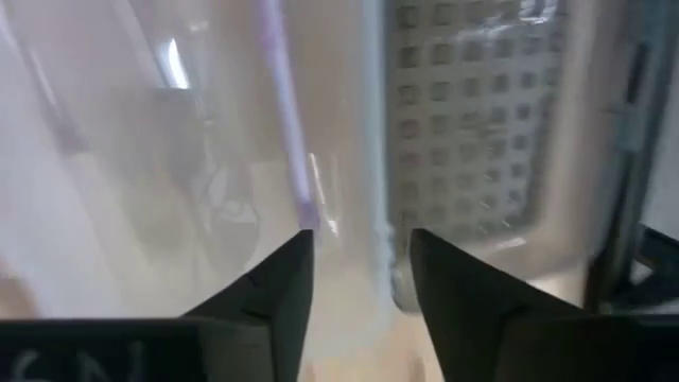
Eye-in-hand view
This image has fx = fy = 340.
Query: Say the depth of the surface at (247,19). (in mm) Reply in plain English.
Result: The surface at (247,19) sits 140 millimetres from the camera.
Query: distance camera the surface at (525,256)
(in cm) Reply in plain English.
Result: The surface at (525,256) has a depth from the camera of 23.7 centimetres.
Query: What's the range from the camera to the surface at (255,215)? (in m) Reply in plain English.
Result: Measured from the camera, the surface at (255,215) is 0.172 metres away.
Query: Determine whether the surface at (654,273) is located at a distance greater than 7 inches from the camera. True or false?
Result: True
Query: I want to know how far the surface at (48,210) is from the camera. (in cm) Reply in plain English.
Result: Along the camera's viewing axis, the surface at (48,210) is 14.6 centimetres out.
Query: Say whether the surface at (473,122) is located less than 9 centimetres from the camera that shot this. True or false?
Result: False
